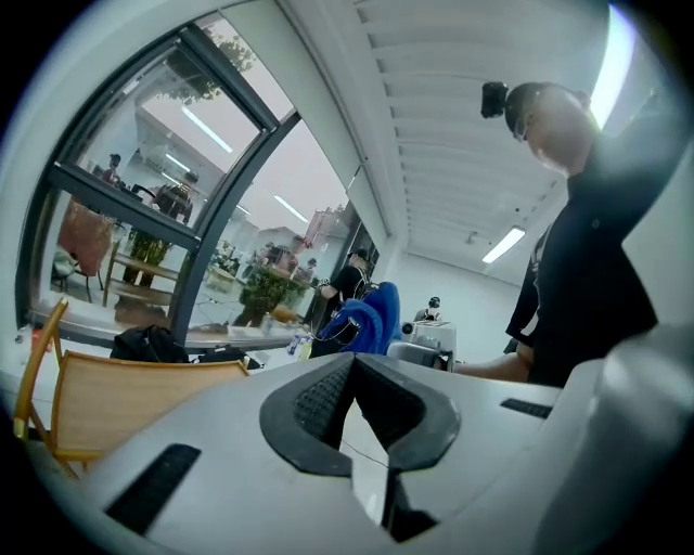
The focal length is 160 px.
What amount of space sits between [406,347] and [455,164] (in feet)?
7.100

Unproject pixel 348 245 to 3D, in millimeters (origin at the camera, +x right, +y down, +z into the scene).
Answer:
(-10, -411, 2264)

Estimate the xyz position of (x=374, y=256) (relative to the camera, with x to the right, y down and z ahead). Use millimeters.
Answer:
(452, -331, 2896)

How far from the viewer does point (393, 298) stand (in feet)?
0.473

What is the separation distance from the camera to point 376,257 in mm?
2987

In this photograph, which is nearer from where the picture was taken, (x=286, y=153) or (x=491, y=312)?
(x=286, y=153)

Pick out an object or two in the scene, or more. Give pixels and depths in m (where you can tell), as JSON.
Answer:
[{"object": "table", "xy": [120, 394]}, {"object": "cloth", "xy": [371, 320], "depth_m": 0.139}]

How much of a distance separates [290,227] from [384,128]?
4.445ft

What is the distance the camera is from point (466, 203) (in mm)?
1861

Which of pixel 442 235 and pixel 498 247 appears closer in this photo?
pixel 498 247

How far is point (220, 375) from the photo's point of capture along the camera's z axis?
0.437 m

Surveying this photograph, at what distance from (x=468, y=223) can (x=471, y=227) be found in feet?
0.274

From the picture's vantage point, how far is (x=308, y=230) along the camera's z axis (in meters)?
1.560

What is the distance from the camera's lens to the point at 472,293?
297.3cm

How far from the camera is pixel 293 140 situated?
93.9 cm

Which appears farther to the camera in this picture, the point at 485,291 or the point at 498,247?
the point at 485,291

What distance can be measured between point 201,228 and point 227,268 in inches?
14.96

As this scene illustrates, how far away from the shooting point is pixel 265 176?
0.934m
